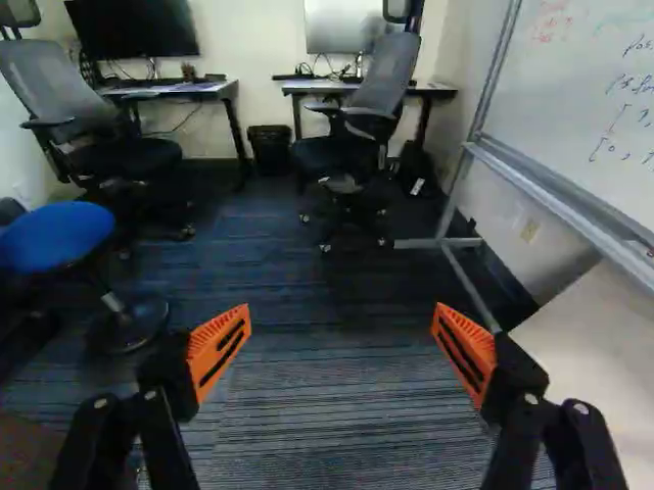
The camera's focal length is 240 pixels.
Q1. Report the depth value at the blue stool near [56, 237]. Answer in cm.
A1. 72 cm

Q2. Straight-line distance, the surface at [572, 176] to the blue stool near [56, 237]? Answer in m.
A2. 1.51 m

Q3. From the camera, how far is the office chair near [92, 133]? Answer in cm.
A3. 142 cm

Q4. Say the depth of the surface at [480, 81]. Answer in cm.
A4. 147 cm

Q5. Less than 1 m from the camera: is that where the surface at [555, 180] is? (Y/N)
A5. Y

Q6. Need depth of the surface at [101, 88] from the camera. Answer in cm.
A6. 169 cm

